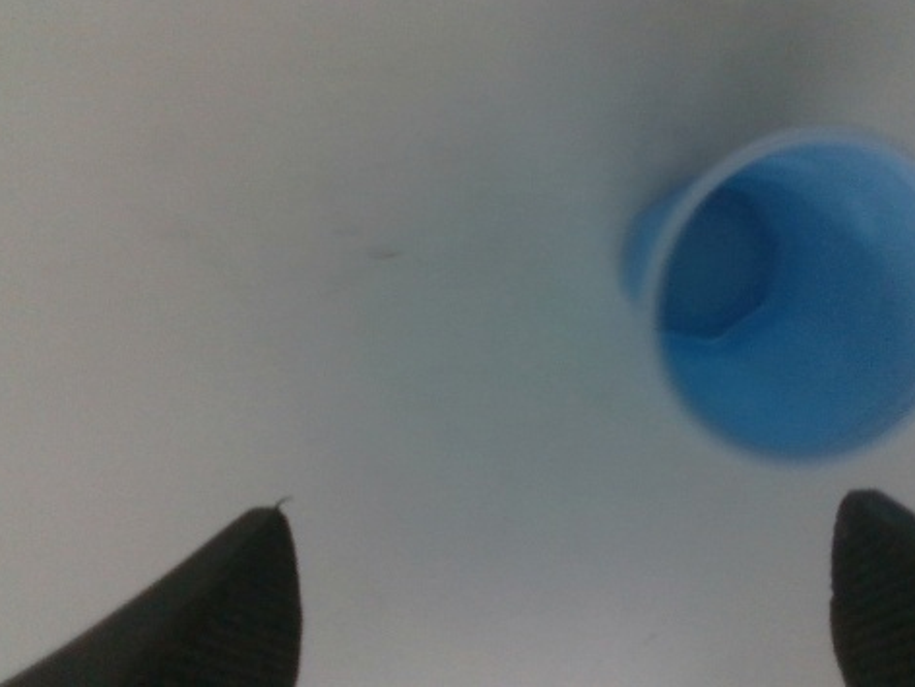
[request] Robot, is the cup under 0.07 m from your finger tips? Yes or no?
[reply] No
